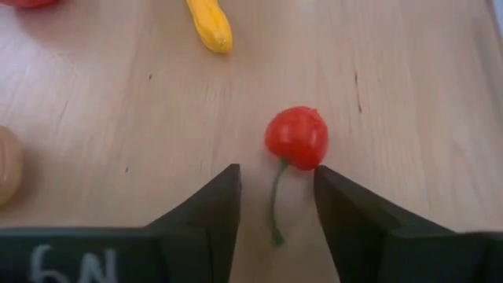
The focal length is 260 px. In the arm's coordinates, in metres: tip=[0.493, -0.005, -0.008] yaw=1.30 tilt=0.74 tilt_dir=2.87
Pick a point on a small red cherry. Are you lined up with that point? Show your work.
Small red cherry: at (296, 137)
Going straight down, the gripper lands at: (275, 183)
Gap right in the image ≈ 0.007 m
Gap up in the image ≈ 0.013 m
Image right, in the arm's axes = (cos(yaw), sin(yaw)) = (cos(1.30), sin(1.30)) = (0.267, 0.964)
Image up, in the arm's axes = (-sin(yaw), cos(yaw)) = (-0.964, 0.267)
Move = gap right × image right + gap up × image up = 0.007 × (0.267, 0.964) + 0.013 × (-0.964, 0.267) = (-0.011, 0.010) m
Goal = tip + move = (0.493, -0.005) + (-0.011, 0.010) = (0.482, 0.005) m
Length of the move = √((-0.011)² + 0.010²) = 0.015 m
Lined up (within 0.02 m)? 0.015 < 0.02, so yes
